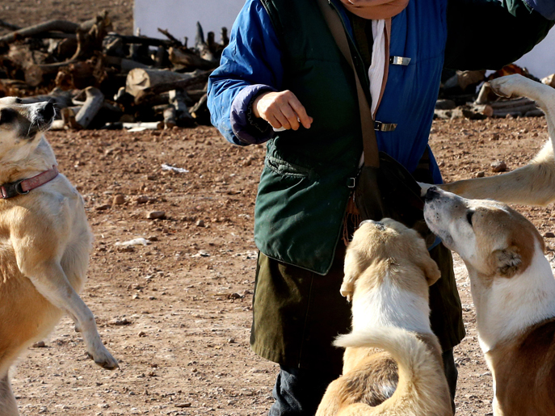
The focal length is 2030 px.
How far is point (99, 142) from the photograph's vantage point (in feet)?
82.9

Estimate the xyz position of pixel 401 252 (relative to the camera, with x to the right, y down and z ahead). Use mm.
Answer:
(419, 150, 6833)

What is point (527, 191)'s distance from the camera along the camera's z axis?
9.10 meters

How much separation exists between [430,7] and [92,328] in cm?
244

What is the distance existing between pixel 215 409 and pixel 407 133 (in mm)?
4058

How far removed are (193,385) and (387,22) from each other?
16.7 ft

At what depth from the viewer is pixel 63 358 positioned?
41.8 feet

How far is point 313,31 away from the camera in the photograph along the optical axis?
693cm

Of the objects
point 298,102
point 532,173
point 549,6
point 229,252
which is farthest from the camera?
point 229,252

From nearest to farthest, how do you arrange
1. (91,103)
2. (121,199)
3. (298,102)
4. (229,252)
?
(298,102) → (229,252) → (121,199) → (91,103)

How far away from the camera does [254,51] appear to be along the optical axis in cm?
697

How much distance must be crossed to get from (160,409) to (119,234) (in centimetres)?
763

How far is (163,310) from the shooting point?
14.7 m

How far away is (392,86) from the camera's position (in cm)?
707

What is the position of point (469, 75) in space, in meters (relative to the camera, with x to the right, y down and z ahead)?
(2.67, -1.84, 28.14)

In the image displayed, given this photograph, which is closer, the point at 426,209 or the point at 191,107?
the point at 426,209

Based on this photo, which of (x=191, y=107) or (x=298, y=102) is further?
(x=191, y=107)

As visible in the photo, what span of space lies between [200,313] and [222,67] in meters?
7.67

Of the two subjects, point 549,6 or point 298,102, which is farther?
point 549,6

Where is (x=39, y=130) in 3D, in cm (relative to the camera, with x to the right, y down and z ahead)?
(-110, -36, 939)

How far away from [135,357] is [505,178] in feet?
14.1

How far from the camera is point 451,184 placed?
8.54 m

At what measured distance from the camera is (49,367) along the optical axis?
1244 centimetres
